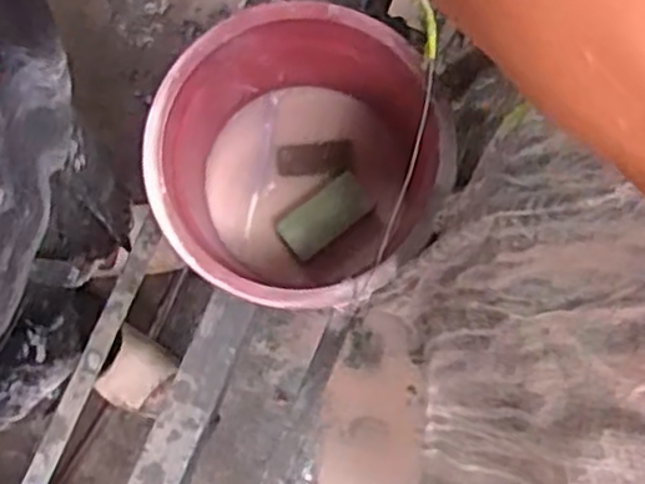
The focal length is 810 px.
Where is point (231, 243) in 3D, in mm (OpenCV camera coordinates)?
(-96, 2, 855)

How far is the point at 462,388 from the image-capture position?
0.622m

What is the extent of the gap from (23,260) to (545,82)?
0.329m

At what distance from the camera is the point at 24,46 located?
37.3cm

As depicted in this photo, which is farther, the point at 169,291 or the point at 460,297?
the point at 169,291

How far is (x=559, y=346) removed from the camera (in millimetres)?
487

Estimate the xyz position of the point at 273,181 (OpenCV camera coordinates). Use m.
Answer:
(-0.052, -0.065, 0.870)

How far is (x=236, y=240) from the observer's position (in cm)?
85.7

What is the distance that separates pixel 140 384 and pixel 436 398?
2.543 ft

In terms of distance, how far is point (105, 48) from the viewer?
145.1 centimetres

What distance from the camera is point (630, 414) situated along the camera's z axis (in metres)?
0.441

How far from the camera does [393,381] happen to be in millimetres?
1390

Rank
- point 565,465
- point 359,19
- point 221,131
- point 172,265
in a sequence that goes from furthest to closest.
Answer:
point 172,265 > point 221,131 > point 359,19 > point 565,465

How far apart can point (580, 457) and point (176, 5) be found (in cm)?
120.0

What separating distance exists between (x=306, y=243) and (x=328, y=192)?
0.060m

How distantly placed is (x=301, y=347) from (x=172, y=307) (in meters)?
0.233

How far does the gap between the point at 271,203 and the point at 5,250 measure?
1.451 feet

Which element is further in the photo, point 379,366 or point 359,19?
point 379,366

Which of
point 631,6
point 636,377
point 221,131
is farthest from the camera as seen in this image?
point 221,131

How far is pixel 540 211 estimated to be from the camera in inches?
19.62

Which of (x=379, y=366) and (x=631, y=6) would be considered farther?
(x=379, y=366)

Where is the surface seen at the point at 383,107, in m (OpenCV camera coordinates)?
(0.065, -0.142, 0.860)

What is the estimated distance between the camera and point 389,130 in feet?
2.820
